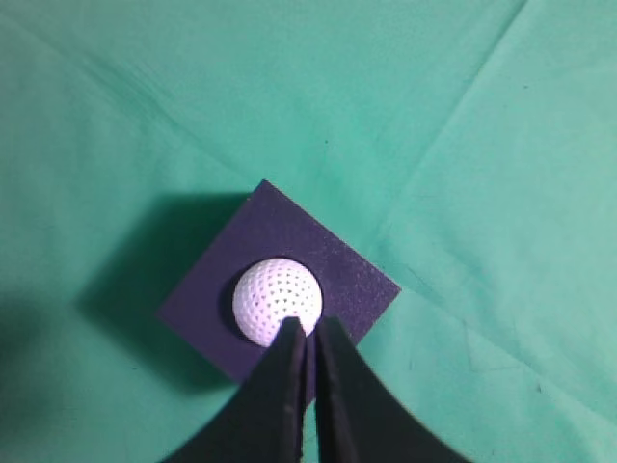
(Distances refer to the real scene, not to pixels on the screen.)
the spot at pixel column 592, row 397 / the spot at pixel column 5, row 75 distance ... 43.8 cm
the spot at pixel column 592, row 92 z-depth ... 30.6 cm
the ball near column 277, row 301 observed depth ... 21.0 cm
